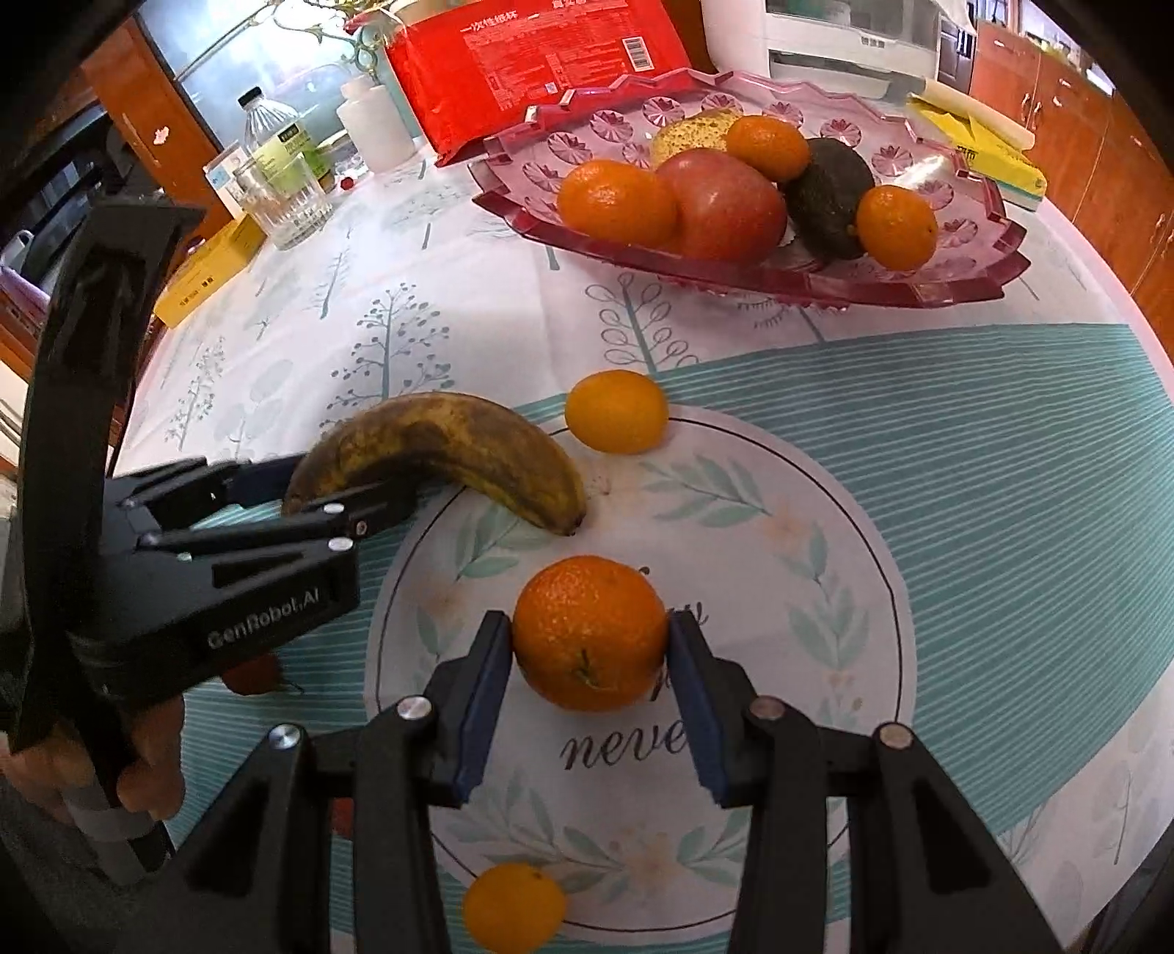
**Question:** Quick one: is the mandarin at (x=591, y=630) under 2 cm wide? Answer yes or no.
**Answer:** no

**Question:** Tell me the width of the small yellow-orange citrus at (x=616, y=410) in the real world. I need it in centimetres.
**Answer:** 3.7

**Question:** For my depth test, please say which of the avocado at (x=829, y=195) and the mandarin at (x=591, y=630) is the farther object.
**Answer:** avocado

**Question:** Tell me how far it is between the round teal placemat at (x=954, y=478) and the table at (x=456, y=293). I need it in centimetres.
**Answer:** 26.7

**Question:** I want to know how far the table at (x=456, y=293) is from the camera. I need it in centimetres.
**Answer:** 22.9

